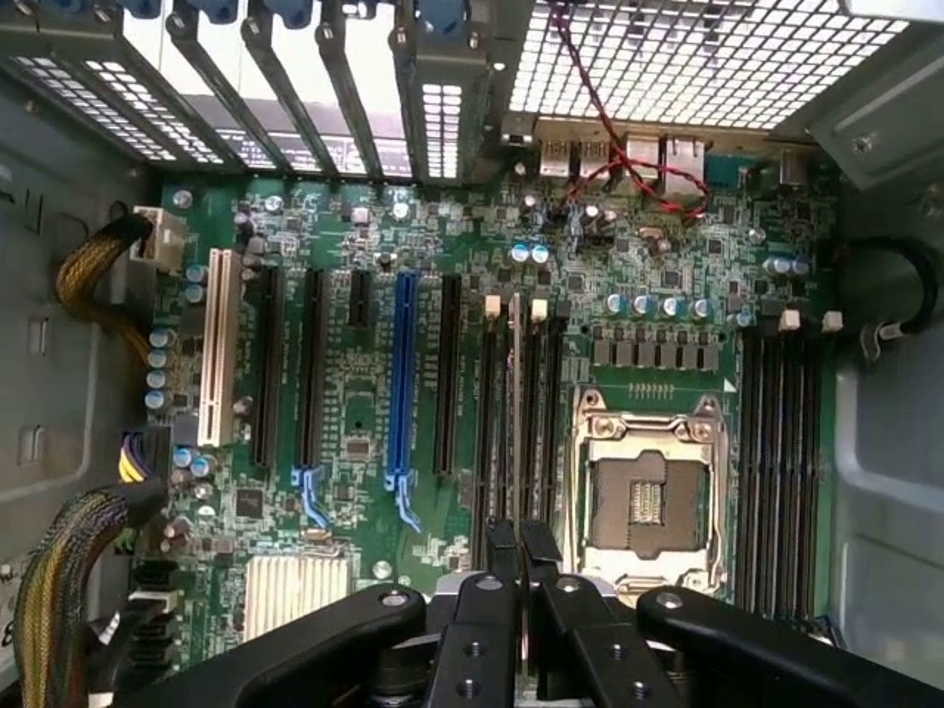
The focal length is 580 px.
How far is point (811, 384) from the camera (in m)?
0.274
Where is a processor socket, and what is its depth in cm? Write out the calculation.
Location: (649, 503)
Opposite edges: (572, 493), (725, 503)
Size in the image = √((725 - 572)² + (503 - 493)²) = 153 px
Actual size ≈ 7.4 cm
Distance from the camera = focal length × actual size / size in the image = 580 × 7.4 / 153 = 28.1 cm
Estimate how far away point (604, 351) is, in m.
0.269
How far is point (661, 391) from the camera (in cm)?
27.5
